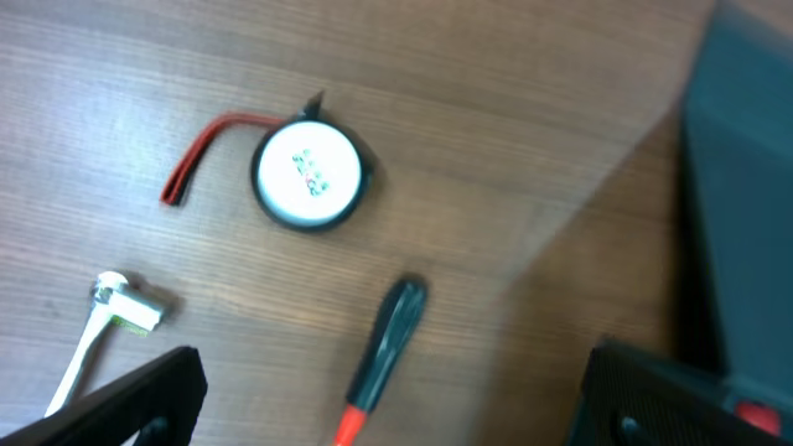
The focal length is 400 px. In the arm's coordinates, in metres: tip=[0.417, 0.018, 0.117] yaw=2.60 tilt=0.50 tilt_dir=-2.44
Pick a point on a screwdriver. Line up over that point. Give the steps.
Screwdriver: pixel (400, 311)
Where the gripper would land: (354, 287)
Offset right in the image ~ 0.024 m
Offset up in the image ~ -0.010 m
Image right, in the arm's axes = (cos(yaw), sin(yaw)) = (cos(2.60), sin(2.60)) = (-0.857, 0.516)
Image up, in the arm's axes = (-sin(yaw), cos(yaw)) = (-0.516, -0.857)
Move = offset right * image right + offset up * image up = 0.024 * (-0.857, 0.516) + (-0.010) * (-0.516, -0.857) = (-0.015, 0.021) m
New position = tip + move = (0.417, 0.018) + (-0.015, 0.021) = (0.402, 0.039) m
Distance to move = sqrt((-0.015)**2 + 0.021**2) = 0.026 m
Lined up before moving (within 0.02 m)? 0.026 >= 0.02, so no
